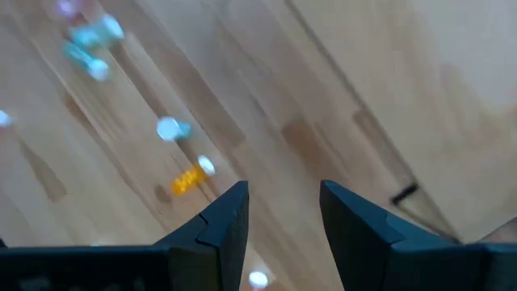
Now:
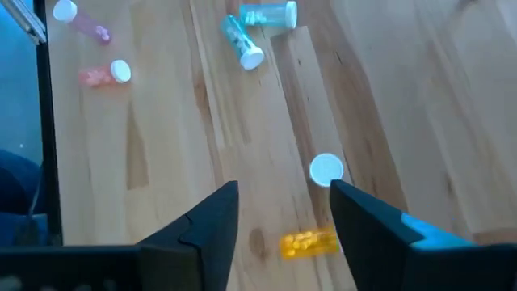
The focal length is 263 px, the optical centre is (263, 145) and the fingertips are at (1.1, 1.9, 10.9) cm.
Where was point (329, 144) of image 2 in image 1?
[181, 112]
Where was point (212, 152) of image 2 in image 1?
[106, 150]
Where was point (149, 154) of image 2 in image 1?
[57, 172]
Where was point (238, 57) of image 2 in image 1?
[90, 72]
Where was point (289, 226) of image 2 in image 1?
[174, 172]
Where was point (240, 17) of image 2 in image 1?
[77, 42]
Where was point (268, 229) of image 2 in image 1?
[163, 181]
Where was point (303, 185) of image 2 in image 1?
[174, 144]
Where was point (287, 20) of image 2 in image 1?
[113, 33]
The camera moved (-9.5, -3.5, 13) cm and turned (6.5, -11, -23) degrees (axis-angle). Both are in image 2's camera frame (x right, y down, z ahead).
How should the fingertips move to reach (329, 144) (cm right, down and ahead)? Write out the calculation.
In image 1: (181, 112)
Lens distortion: small
Corrected for the turn = (181, 112) rotated by (-6.5, 11, 23) degrees = (246, 124)
Shift in x = 246 − 329 = -83 px
Pixels from centre = 246 − 263 = -17 px
Depth = (focal length × move right − pixels from centre × move ahead) ÷ shift = (263 × (-9.5) − (-17) × 13) ÷ (-83) = (-2498.5 − (-221)) ÷ (-83) = -2277.5 ÷ (-83) = 27.4 cm
Right of the camera = (x − centre x) × depth ÷ focal length = (329 − 263) × 27.4 ÷ 263 = 6.9 cm
Down from the camera = (y − centre y) × depth ÷ focal length = (144 − 145) × 27.4 ÷ 263 = -0.1 cm
From the fingertips = (right, down, depth) − fingertips = (6.9, -0.1, 27.4) − (1.1, 1.9, 10.9) = (5.8, -2.0, 16.5) cm
Would the fingertips close on that exact spot? no
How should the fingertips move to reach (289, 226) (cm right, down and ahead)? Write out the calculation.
In image 1: (174, 172)
Lens distortion: small
Corrected for the turn = (174, 172) rotated by (-6.5, 11, 23) degrees = (217, 174)
Shift in x = 217 − 289 = -72 px
Pixels from centre = 217 − 263 = -46 px
Depth = (focal length × move right − pixels from centre × move ahead) ÷ shift = (263 × (-9.5) − (-46) × 13) ÷ (-72) = (-2498.5 − (-598)) ÷ (-72) = -1900.5 ÷ (-72) = 26.4 cm
Right of the camera = (x − centre x) × depth ÷ focal length = (289 − 263) × 26.4 ÷ 263 = 2.6 cm
Down from the camera = (y − centre y) × depth ÷ focal length = (226 − 145) × 26.4 ÷ 263 = 8.1 cm
From the fingertips = (right, down, depth) − fingertips = (2.6, 8.1, 26.4) − (1.1, 1.9, 10.9) = (1.5, 6.2, 15.5) cm
Would the fingertips close on that exact spot? no
